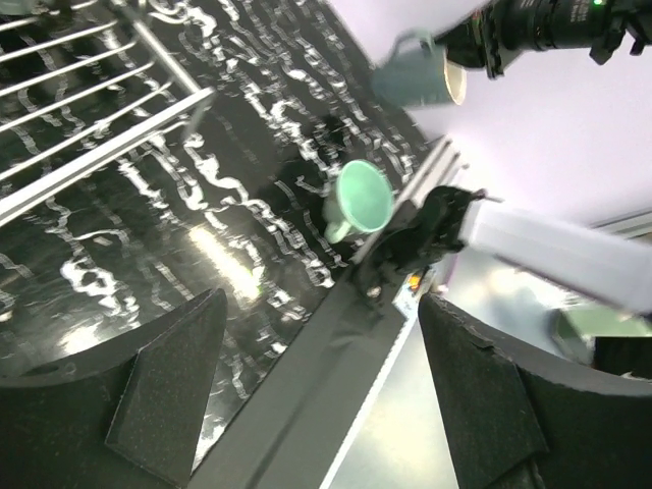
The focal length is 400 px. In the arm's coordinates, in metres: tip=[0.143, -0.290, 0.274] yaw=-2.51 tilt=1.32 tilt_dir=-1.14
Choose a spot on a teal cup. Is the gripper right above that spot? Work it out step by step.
Teal cup: at (359, 206)
Spot straight below the gripper: (141, 360)
Gap right in the picture ≈ 0.225 m
Gap up in the picture ≈ 0.209 m
Picture right, in the arm's axes = (cos(yaw), sin(yaw)) = (cos(-2.51), sin(-2.51)) = (-0.807, -0.590)
Picture up, in the arm's axes = (-sin(yaw), cos(yaw)) = (0.590, -0.807)
Move = gap right × picture right + gap up × picture up = 0.225 × (-0.807, -0.590) + 0.209 × (0.590, -0.807) = (-0.058, -0.301) m
New position = tip + move = (0.143, -0.290) + (-0.058, -0.301) = (0.085, -0.591) m
Distance to move = √((-0.058)² + (-0.301)²) = 0.307 m
Lined up (within 0.02 m)? 0.307 ≥ 0.02, so no
